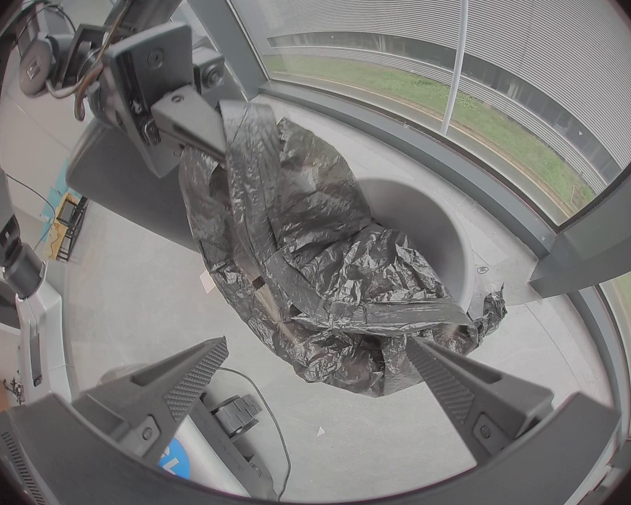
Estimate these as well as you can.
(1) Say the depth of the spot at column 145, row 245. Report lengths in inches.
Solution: 27.8 inches
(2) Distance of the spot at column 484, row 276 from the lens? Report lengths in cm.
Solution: 29.8 centimetres
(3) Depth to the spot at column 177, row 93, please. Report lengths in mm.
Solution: 73 millimetres
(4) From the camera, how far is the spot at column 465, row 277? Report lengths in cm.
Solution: 16.5 centimetres
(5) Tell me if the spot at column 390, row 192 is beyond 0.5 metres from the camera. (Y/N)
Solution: N
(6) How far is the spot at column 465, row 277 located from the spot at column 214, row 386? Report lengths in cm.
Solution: 60.1 centimetres
